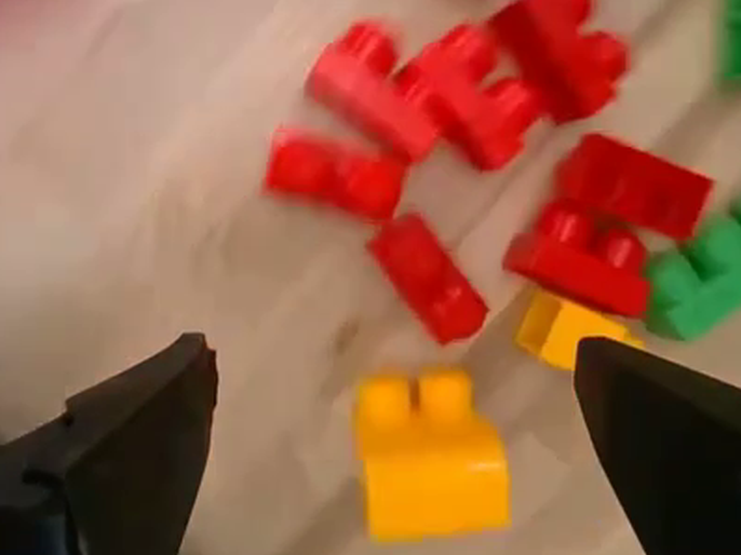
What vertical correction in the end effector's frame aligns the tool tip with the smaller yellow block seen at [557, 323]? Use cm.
down 7.0 centimetres
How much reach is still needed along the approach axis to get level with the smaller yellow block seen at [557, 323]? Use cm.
16.7 centimetres
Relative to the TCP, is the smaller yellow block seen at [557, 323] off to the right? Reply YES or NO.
YES
